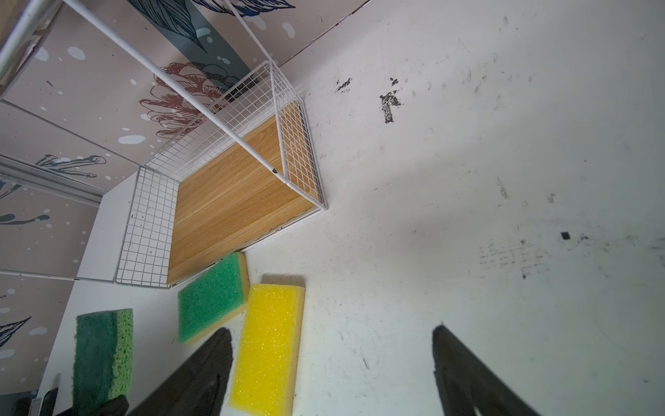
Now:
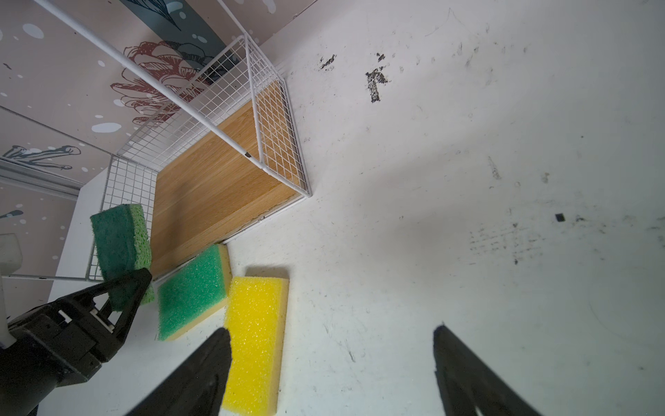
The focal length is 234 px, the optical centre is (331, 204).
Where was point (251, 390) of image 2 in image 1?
[268, 393]
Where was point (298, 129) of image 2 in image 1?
[315, 146]
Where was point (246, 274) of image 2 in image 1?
[263, 281]
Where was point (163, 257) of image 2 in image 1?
[184, 264]
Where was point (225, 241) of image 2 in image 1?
[244, 250]
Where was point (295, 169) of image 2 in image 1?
[312, 183]
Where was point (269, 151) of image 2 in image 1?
[289, 165]
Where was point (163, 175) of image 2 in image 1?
[184, 185]
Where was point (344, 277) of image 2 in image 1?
[359, 286]
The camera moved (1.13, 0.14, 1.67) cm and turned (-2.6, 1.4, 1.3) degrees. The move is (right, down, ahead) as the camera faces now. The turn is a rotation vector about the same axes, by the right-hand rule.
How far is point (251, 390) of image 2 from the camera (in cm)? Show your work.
Match in image 1: (268, 393)
Lens distortion: small, but non-square pixels can throw off triangulation
Estimated depth ≈ 22.0 cm
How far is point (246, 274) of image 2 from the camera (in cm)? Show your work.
Match in image 1: (263, 281)
Lens distortion: small
Without the rotation = (263, 281) rotated by (2.6, -1.4, -1.3) degrees = (259, 271)
Disparity in x = 259 - 246 = 13 px
Pixels from centre = 259 - 331 = -72 px
Depth = (focal length * move right - pixels from centre * move ahead) / disparity = (234 * 1.13 - (-72) * 1.67) / 13 = (264.42 - (-120.24)) / 13 = 384.66 / 13 = 29.6 cm
